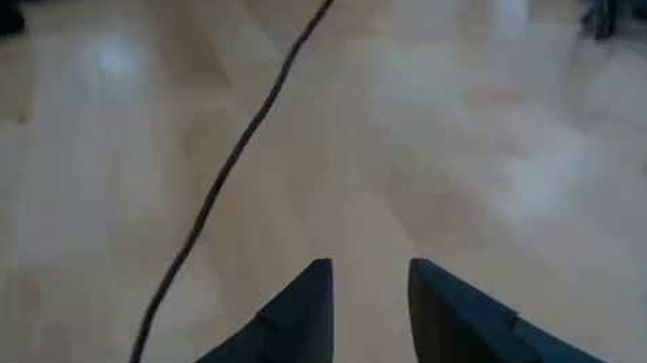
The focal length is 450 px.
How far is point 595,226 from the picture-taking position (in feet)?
0.67

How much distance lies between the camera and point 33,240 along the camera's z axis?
0.21 meters

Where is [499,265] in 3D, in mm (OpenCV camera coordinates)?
(76, 36, 190)

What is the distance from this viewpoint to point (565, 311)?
6.75 inches

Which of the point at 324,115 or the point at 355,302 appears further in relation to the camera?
the point at 324,115

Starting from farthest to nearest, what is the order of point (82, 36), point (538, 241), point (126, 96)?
point (82, 36), point (126, 96), point (538, 241)

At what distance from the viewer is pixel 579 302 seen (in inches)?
6.86

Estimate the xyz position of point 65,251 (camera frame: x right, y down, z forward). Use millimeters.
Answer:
(-118, 32, 204)

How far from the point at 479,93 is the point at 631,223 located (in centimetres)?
12.7

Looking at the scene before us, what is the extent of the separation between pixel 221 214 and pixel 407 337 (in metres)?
0.11

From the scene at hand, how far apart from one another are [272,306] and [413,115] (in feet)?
0.72

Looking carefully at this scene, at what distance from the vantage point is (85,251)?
0.20 meters

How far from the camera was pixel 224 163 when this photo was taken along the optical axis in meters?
0.25

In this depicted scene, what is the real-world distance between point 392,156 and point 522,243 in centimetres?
8.3

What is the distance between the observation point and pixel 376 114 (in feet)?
0.92

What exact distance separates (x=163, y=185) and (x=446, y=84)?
0.639 ft

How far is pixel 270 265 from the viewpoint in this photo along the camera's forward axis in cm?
19.4

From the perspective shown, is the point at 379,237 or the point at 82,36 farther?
the point at 82,36

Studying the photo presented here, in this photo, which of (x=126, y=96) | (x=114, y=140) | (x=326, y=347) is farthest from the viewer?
(x=126, y=96)

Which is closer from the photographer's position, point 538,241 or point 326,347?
point 326,347

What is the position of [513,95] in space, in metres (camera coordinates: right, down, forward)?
(0.125, -0.056, 0.294)

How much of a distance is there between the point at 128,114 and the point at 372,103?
0.515ft

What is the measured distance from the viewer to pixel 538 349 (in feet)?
0.20
